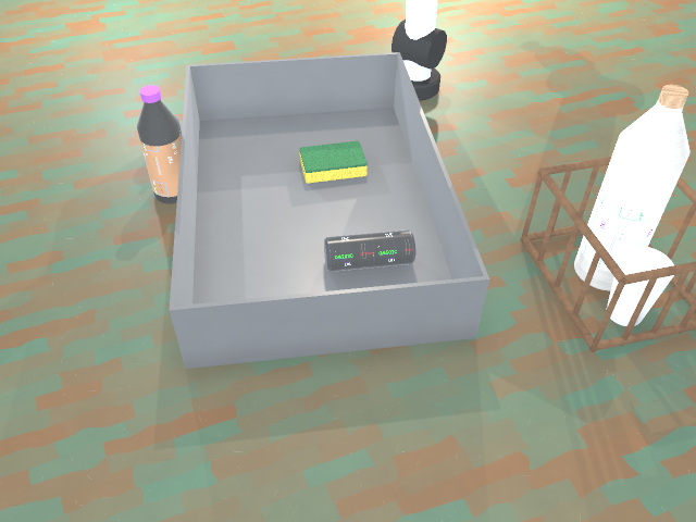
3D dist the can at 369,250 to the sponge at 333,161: 10 inches
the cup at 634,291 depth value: 35 inches
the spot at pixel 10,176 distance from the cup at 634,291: 41 inches
